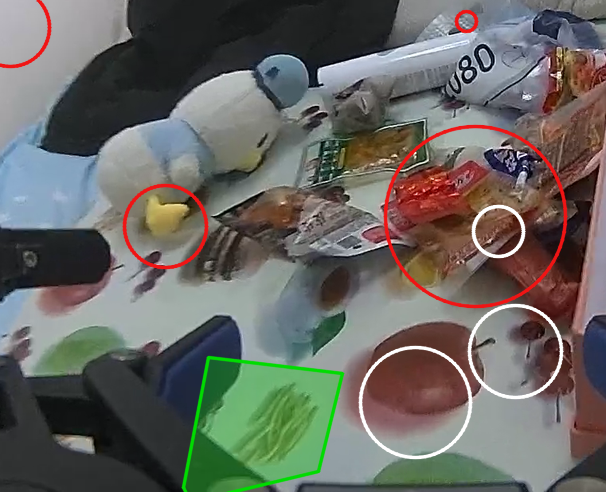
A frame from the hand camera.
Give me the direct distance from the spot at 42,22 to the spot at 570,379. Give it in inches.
69.3 in
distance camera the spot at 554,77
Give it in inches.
20.2 in
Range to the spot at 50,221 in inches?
30.1 in
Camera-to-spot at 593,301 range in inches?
11.3 in
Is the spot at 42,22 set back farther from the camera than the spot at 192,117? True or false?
True
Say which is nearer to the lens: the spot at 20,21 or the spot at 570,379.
The spot at 570,379
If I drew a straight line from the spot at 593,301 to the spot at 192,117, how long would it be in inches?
18.5 in
